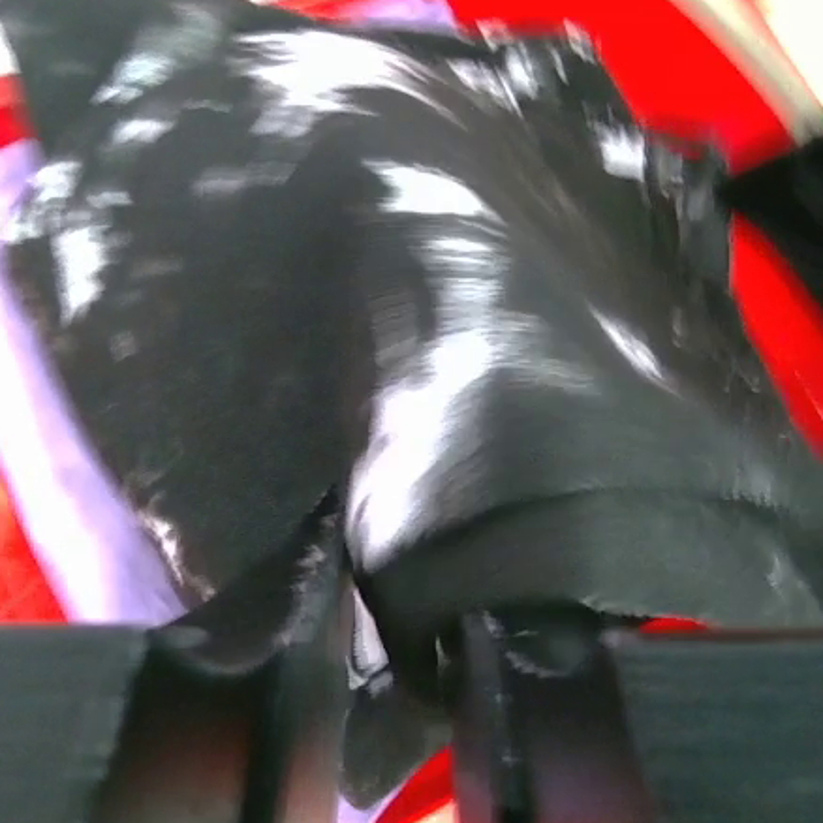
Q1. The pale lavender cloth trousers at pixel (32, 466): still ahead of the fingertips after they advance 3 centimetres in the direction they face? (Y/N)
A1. Y

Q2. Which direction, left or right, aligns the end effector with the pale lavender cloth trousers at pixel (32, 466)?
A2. Left

